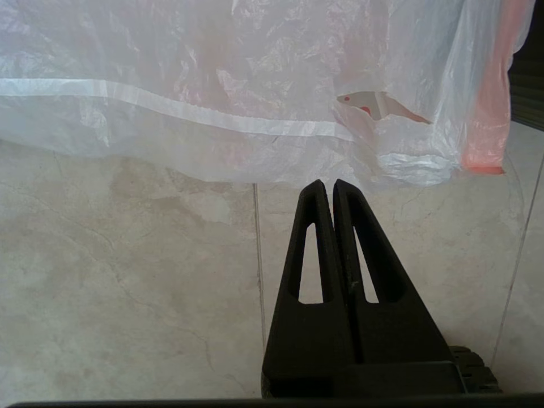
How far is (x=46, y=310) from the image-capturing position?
1.343 feet

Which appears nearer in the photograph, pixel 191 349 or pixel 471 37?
pixel 471 37

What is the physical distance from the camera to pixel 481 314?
1.605 ft

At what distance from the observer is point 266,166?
242mm

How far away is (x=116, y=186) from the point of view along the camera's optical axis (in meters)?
0.375

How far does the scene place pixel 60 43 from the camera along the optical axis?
0.221 m

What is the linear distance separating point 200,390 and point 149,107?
38.9cm

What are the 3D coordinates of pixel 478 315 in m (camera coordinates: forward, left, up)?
(0.489, -0.281, -0.152)

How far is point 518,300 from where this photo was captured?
486mm

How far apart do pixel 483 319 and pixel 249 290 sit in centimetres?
32.7

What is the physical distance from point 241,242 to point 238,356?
16.1cm

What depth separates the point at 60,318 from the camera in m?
0.415

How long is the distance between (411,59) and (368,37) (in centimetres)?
3.0

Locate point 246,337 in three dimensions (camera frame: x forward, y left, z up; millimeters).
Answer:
(459, 32, -164)

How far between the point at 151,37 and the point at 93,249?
9.84 inches

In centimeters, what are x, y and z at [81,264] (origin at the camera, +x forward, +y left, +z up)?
(39.5, 19.5, -6.3)

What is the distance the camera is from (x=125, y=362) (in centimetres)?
45.2

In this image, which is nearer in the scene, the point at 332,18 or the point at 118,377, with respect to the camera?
the point at 332,18

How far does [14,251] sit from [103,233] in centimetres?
8.4

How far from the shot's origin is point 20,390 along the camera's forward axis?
1.472ft

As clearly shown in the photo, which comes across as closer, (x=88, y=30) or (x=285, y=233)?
(x=88, y=30)
